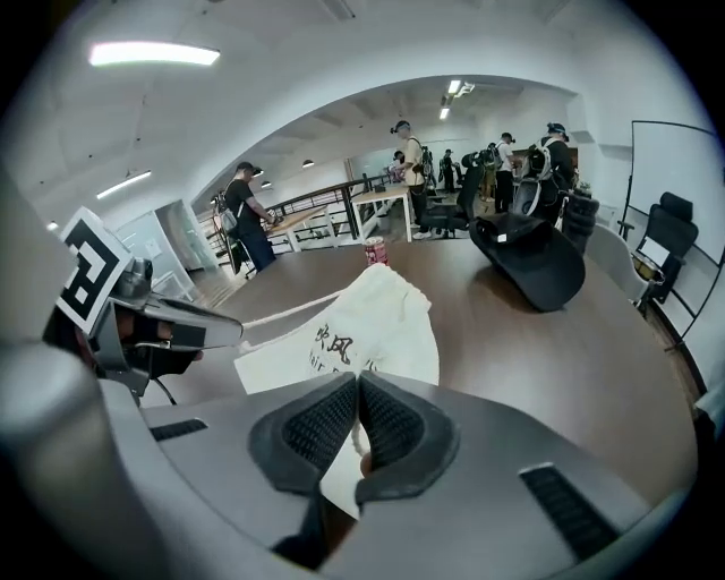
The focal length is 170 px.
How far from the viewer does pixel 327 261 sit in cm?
58.1

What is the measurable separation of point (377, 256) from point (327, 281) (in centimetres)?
15.6

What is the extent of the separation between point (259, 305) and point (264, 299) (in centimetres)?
2.6

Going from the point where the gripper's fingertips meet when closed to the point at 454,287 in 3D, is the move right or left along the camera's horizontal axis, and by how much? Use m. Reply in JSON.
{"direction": "right", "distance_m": 0.200}

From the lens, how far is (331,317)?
20.0cm

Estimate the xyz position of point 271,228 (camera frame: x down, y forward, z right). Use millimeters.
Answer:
(-680, 1826, -1073)

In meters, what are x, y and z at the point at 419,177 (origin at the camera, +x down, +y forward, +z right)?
(-1.494, 2.055, 0.792)

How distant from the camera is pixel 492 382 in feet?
0.546

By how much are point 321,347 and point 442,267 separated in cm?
34.3

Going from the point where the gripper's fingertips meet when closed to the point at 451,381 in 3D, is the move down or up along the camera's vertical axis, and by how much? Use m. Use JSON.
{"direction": "down", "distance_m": 0.069}

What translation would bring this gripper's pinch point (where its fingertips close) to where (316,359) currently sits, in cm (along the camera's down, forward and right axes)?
(3.4, 8.1, -4.6)

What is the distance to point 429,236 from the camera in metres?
2.296

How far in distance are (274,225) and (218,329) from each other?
206.5 cm

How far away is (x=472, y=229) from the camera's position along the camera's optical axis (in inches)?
13.36

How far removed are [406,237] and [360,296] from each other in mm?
2586

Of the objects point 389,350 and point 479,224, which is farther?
point 479,224

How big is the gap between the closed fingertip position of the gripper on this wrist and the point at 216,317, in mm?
147

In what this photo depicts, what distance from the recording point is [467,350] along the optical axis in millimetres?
214

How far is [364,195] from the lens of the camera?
2459 mm

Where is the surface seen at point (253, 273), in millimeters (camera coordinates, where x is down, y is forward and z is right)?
(-217, 2752, -1949)

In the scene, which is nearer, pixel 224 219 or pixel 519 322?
pixel 519 322

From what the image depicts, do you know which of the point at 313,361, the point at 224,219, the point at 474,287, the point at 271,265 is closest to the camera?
the point at 313,361

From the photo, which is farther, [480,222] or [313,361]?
[480,222]

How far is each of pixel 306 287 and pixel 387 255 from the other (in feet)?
0.853

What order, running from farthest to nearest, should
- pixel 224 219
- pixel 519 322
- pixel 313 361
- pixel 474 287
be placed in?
pixel 224 219 > pixel 474 287 > pixel 519 322 > pixel 313 361

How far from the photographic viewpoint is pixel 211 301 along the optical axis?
2.318 metres

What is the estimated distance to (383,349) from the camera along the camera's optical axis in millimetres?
170
